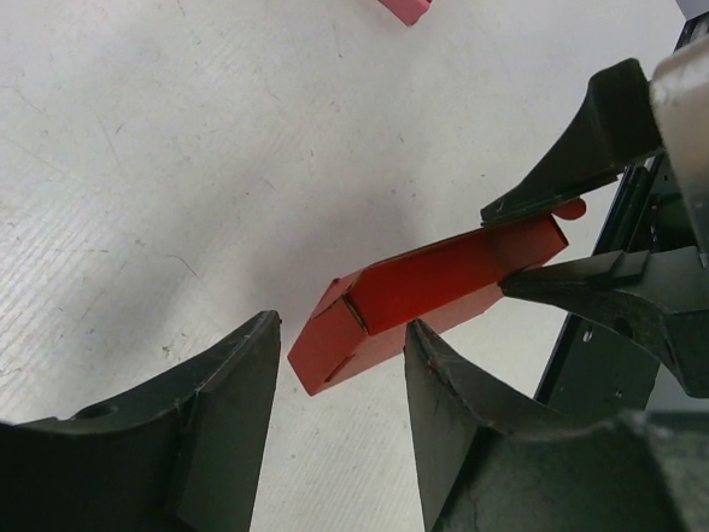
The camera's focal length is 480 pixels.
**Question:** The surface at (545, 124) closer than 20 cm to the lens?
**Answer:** no

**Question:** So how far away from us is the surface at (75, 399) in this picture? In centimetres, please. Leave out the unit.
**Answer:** 22.9

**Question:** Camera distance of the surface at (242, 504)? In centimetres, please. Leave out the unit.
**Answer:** 11.0

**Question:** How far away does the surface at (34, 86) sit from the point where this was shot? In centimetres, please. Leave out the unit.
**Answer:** 22.7

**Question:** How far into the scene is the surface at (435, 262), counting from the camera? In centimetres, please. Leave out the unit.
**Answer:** 20.7

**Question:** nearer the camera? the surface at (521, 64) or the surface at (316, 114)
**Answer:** surface at (316, 114)

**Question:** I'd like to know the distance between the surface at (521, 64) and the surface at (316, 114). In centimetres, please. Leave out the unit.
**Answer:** 20.8

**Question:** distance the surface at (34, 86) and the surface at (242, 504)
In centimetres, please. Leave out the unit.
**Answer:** 22.4

